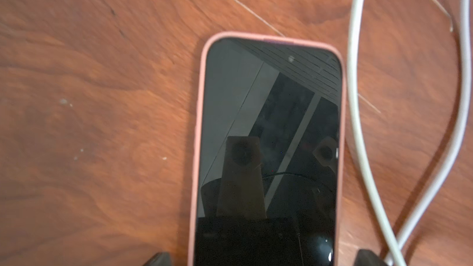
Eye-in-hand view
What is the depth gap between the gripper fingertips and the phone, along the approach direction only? around 3.1 centimetres
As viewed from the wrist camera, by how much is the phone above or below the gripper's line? 3.0 centimetres up
